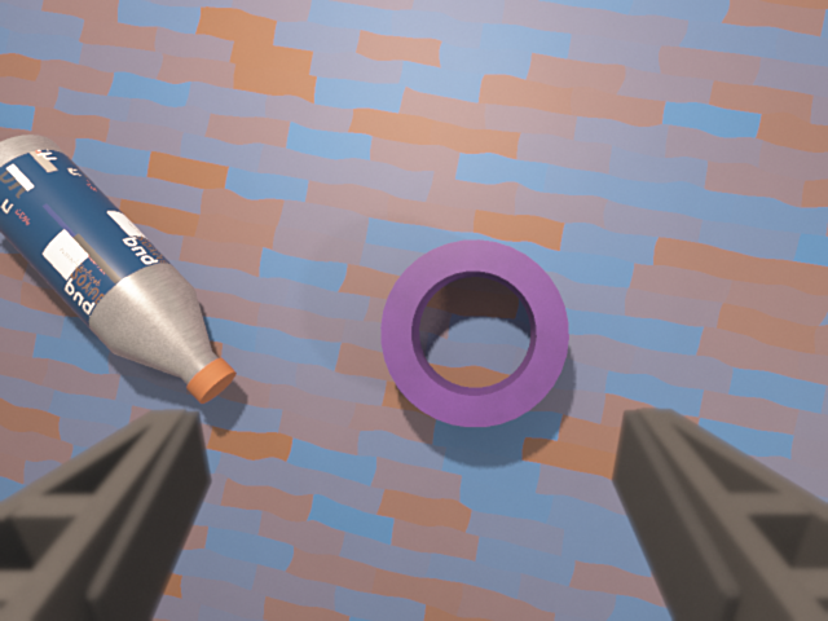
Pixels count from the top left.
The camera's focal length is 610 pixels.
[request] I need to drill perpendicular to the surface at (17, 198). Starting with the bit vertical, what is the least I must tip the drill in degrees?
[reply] 4°
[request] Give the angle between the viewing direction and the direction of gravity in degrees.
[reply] 7°
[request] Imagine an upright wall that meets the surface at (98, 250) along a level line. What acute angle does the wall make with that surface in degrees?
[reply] 61°
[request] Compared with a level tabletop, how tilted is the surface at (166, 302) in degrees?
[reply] 52°
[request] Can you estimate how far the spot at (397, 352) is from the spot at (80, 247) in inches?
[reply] 8.3 in
